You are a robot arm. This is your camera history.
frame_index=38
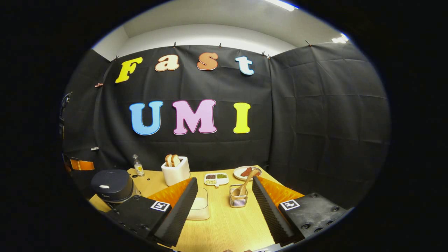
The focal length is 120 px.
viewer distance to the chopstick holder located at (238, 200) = 391 millimeters
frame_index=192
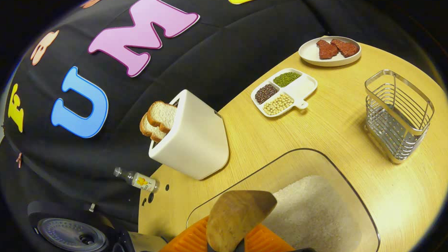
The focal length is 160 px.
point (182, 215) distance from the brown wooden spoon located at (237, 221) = 359 millimeters
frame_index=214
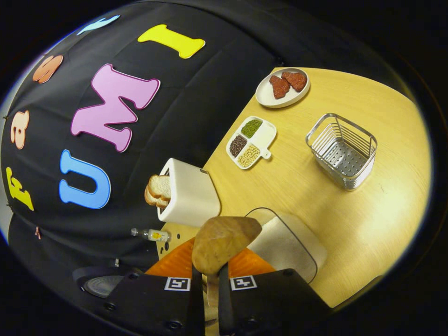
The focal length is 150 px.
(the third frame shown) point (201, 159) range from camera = 691 millimeters
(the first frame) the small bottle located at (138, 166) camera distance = 587 millimeters
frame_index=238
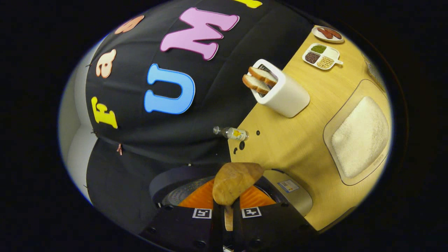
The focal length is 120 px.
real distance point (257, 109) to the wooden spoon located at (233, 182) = 538 millimeters
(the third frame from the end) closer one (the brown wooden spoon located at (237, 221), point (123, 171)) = the brown wooden spoon located at (237, 221)
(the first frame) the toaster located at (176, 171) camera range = 541 millimeters
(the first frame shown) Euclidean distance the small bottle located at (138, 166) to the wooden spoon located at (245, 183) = 728 millimeters
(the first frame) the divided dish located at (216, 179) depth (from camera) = 678 millimeters
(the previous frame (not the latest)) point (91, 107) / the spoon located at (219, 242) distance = 682 millimeters
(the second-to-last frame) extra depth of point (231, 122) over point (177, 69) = 203 millimeters
